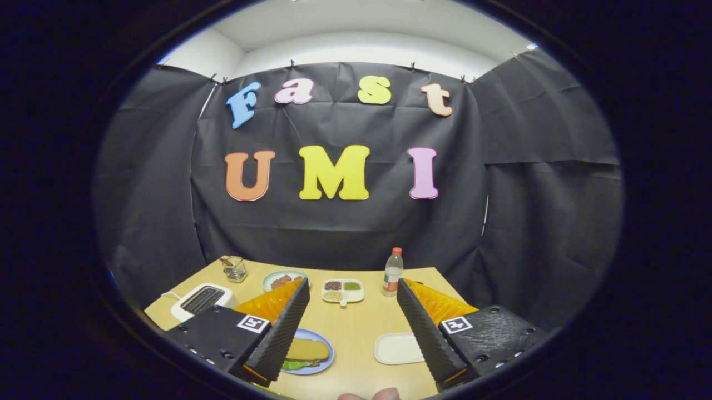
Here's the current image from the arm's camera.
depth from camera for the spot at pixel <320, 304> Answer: 52.3 cm
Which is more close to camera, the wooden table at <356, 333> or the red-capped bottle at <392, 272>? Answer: the wooden table
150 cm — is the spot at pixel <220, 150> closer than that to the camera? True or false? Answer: true
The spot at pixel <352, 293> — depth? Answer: 58.3 cm
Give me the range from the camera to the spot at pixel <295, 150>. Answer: 81.5 cm
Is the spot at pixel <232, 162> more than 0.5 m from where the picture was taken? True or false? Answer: true
